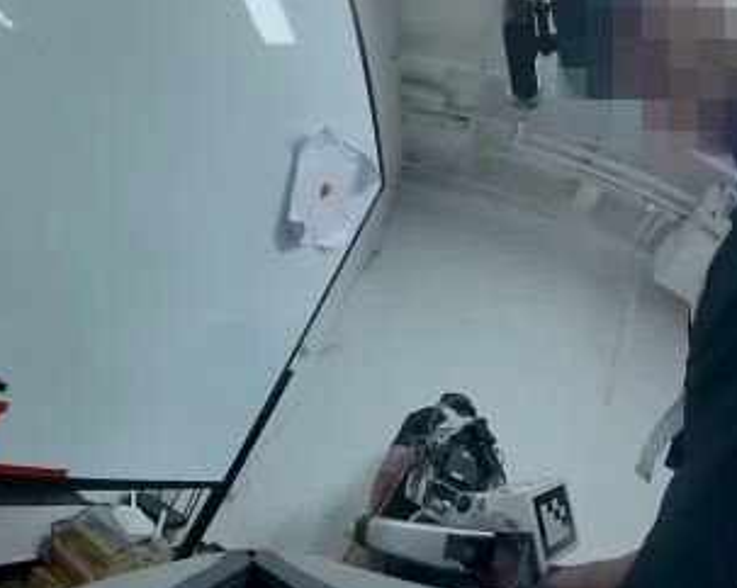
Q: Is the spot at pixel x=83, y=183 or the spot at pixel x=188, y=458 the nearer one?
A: The spot at pixel x=83, y=183.
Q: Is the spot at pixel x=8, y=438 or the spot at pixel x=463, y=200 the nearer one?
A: The spot at pixel x=8, y=438.
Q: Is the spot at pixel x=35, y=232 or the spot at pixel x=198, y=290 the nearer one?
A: The spot at pixel x=35, y=232.
